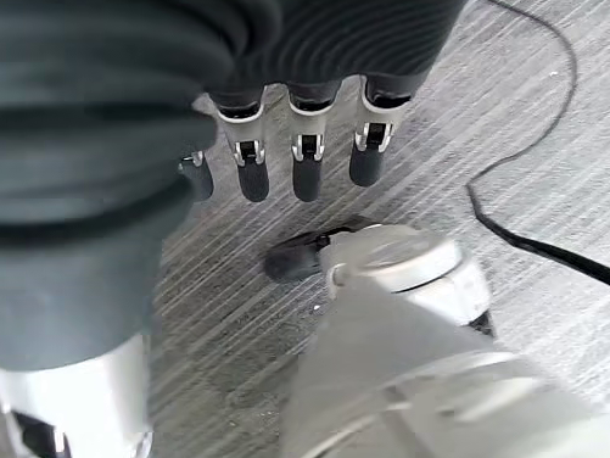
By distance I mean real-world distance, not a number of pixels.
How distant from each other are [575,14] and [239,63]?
2.286 feet

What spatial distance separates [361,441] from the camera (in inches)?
6.72

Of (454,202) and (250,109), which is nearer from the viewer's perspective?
(250,109)

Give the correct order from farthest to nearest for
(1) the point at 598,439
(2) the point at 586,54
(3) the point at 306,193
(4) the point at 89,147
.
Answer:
(2) the point at 586,54 → (3) the point at 306,193 → (1) the point at 598,439 → (4) the point at 89,147

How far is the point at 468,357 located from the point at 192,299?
0.520 meters

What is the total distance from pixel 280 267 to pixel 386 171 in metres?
0.230

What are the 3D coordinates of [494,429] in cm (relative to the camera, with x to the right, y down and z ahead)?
(7.2, 7.6, 15.1)

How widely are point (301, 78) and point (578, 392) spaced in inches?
30.37

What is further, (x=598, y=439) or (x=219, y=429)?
(x=219, y=429)

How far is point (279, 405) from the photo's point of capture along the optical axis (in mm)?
638

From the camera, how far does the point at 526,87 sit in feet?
1.965

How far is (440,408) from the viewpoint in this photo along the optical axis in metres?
0.167

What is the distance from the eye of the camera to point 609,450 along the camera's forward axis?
0.485 ft

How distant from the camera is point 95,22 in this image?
39 millimetres

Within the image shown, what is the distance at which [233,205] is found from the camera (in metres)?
0.613

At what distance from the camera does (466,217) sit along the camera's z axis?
2.064 ft

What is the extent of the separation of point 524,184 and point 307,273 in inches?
14.07

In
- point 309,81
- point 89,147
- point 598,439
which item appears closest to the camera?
point 89,147

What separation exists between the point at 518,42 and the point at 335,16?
2.108 feet

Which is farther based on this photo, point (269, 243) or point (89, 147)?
point (269, 243)

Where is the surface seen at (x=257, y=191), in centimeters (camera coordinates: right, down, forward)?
(-2.9, -2.2, 22.9)

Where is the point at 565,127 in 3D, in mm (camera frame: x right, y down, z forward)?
(383, -149, 600)

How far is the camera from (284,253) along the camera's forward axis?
608mm
